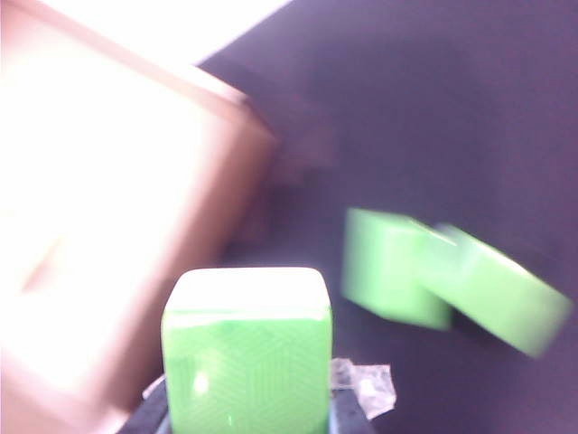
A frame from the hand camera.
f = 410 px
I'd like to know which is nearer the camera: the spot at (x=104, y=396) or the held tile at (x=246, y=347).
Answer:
The held tile at (x=246, y=347) is the nearer one.
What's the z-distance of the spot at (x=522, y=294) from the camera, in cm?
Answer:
Its depth is about 18.4 cm.
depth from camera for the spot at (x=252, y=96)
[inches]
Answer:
That's 8.7 in.
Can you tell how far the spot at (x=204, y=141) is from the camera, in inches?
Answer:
Estimated at 8.8 in.
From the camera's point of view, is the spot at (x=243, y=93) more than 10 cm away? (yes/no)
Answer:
Yes.
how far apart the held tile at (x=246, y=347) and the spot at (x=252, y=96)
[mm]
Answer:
Just about 173 mm.
